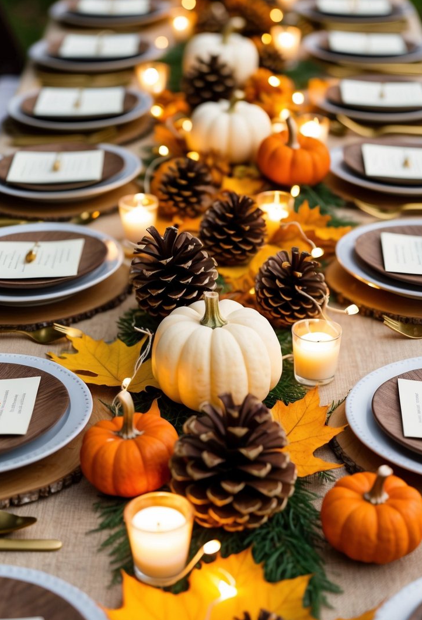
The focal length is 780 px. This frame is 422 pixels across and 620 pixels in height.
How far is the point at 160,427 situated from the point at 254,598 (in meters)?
0.23

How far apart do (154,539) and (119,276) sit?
2.31ft

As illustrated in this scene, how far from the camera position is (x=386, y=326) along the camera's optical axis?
1.26 metres

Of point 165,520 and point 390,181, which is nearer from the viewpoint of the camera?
point 165,520

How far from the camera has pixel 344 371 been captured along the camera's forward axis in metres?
1.16

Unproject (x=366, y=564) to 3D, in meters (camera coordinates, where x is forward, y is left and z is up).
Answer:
(0.84, -0.17, -0.27)

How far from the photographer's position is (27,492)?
92 centimetres

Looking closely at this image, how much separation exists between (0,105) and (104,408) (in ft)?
6.23

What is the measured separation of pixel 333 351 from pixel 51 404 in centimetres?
38

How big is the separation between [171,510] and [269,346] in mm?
295

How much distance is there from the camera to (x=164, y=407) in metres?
1.08

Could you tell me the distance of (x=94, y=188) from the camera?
1619 mm

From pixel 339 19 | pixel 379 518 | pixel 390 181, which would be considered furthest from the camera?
pixel 339 19

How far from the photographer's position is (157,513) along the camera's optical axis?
2.71 ft

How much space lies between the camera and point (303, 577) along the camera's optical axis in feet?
2.63

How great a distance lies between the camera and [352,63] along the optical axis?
7.42ft

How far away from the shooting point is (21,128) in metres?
1.93

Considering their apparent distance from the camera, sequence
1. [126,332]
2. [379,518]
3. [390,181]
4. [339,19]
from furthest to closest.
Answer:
1. [339,19]
2. [390,181]
3. [126,332]
4. [379,518]

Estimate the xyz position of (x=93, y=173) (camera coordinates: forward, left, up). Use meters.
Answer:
(1.63, 0.24, 0.28)

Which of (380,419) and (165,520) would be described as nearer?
(165,520)

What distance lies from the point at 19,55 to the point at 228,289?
6.40 ft

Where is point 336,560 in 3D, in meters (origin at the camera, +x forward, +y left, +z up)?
(0.85, -0.14, -0.27)

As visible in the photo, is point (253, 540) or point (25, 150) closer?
point (253, 540)
